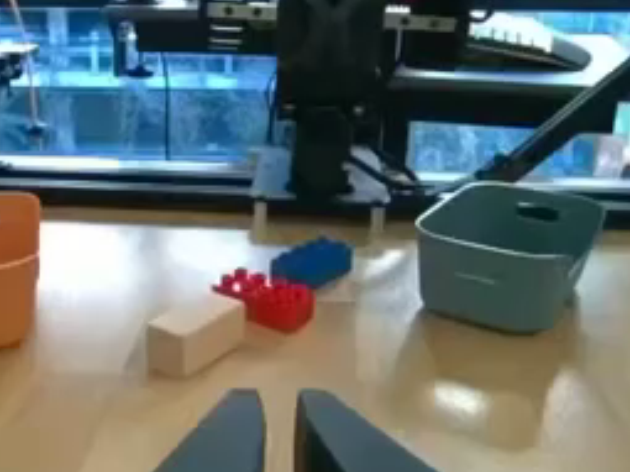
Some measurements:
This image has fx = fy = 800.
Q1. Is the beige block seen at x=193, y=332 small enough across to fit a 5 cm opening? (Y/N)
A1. Y

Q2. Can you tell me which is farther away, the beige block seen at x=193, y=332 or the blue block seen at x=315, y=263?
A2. the blue block

